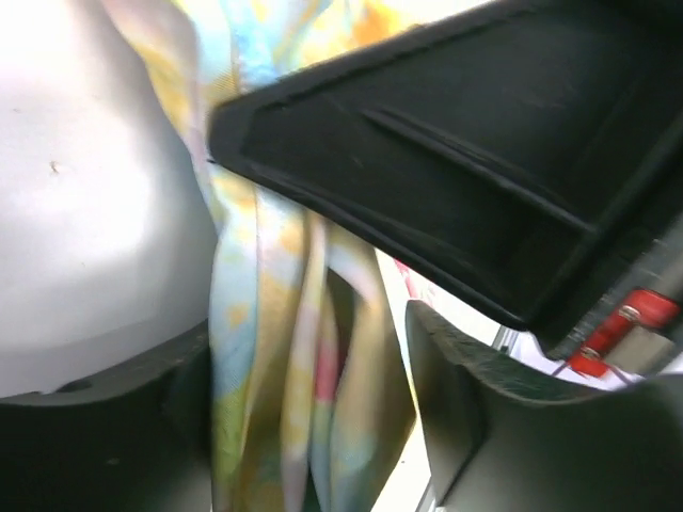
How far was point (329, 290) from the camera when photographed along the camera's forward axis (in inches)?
4.61

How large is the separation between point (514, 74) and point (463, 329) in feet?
1.236

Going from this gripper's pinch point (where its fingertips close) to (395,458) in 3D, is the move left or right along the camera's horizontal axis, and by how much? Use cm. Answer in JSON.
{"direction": "right", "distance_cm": 2.1}

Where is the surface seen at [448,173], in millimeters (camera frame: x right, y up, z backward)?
(21, 18, -86)

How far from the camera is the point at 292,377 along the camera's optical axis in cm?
11.3

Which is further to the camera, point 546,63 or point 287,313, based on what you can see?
point 287,313

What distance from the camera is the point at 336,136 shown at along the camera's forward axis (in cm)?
8.7

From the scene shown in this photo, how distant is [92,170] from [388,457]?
0.110 m

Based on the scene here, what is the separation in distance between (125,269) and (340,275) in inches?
2.25

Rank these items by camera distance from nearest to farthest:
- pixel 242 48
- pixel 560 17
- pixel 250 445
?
pixel 560 17, pixel 242 48, pixel 250 445

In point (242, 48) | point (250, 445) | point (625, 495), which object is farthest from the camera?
point (250, 445)

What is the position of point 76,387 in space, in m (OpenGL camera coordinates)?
(-0.048, -0.023, -0.074)

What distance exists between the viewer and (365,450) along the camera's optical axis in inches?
4.57

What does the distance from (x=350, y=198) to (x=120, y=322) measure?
0.070 meters

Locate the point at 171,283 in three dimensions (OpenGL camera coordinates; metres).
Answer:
(-0.051, -0.006, -0.122)

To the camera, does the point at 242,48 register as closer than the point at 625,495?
No

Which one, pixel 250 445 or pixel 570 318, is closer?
pixel 570 318

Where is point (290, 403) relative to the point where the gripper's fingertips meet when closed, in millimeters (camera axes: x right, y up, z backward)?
(-9, -22, 36)

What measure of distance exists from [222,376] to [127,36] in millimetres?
82

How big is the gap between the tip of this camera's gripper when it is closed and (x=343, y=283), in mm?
35

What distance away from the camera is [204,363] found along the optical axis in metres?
0.103

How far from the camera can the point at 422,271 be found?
8.9 cm

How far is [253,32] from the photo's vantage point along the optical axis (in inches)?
3.77

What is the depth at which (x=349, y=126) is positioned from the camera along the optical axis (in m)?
0.086

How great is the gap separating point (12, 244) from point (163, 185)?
0.040 m

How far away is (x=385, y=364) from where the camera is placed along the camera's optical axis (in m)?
0.118

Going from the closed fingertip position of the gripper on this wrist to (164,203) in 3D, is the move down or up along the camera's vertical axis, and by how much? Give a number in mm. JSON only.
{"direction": "up", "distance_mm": 33}
